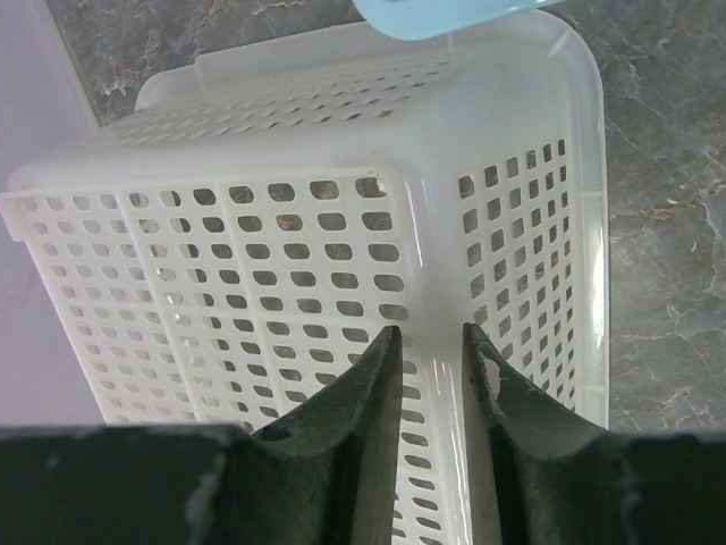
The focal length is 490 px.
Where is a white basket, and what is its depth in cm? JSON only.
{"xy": [340, 186], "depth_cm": 13.7}
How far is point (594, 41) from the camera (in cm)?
18.9
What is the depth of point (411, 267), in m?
0.14
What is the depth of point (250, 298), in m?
0.17
